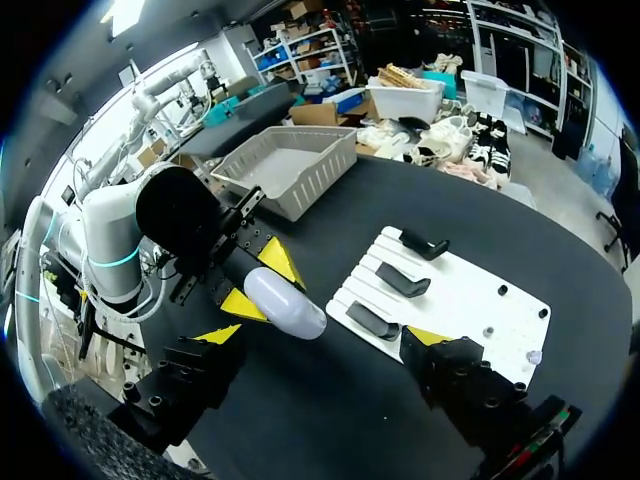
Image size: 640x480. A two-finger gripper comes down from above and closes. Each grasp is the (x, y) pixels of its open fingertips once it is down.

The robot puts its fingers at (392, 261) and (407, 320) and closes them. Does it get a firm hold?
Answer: No

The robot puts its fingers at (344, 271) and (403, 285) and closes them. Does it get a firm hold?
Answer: No

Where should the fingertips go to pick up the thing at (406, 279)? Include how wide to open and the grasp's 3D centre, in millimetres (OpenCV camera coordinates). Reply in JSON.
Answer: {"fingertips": [[392, 299], [409, 272]], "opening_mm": 42, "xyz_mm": [96, 43, 249]}

